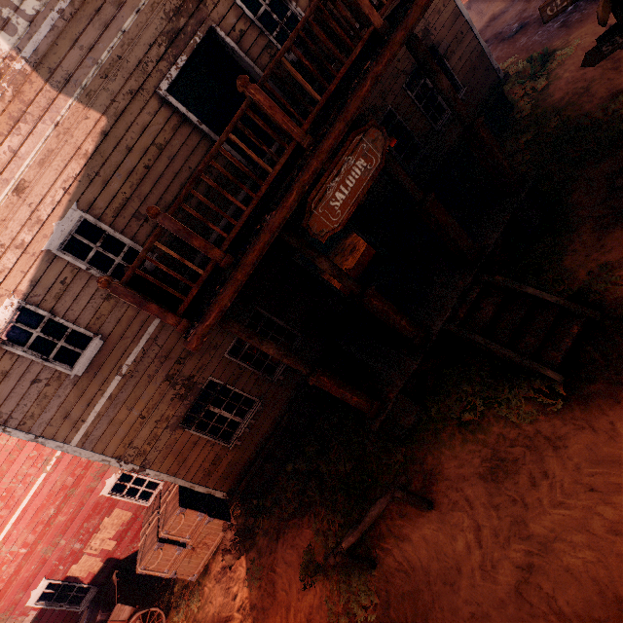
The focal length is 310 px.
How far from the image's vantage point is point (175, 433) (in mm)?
7430

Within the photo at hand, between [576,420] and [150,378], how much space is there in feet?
25.6

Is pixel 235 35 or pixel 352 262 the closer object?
pixel 235 35

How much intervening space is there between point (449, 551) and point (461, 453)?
147 centimetres

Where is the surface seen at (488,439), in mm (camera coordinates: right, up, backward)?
(2953, -2140, -5207)

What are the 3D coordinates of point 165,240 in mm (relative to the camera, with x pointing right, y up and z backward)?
(-3049, 1479, -6527)

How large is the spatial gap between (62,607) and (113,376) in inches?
380

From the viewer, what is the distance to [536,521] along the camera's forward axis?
13.8 ft

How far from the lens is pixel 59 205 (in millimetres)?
5754

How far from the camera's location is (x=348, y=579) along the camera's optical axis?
5695 millimetres

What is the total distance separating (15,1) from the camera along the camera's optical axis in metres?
5.02

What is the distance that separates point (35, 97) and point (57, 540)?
1200 centimetres

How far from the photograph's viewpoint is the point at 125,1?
5.52 metres

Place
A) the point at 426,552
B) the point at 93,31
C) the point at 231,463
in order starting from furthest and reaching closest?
the point at 231,463
the point at 93,31
the point at 426,552

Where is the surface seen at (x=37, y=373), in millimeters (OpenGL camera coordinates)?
(-5395, -1217, -6133)

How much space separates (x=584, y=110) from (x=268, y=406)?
34.5 ft

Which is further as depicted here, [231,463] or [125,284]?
[231,463]

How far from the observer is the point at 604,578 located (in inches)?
138

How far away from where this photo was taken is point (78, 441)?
262 inches

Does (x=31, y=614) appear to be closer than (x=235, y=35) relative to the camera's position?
No

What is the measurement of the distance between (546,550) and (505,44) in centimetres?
1639

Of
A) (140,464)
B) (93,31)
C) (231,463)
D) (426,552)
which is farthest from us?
(231,463)

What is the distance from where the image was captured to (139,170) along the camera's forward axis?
6.11m
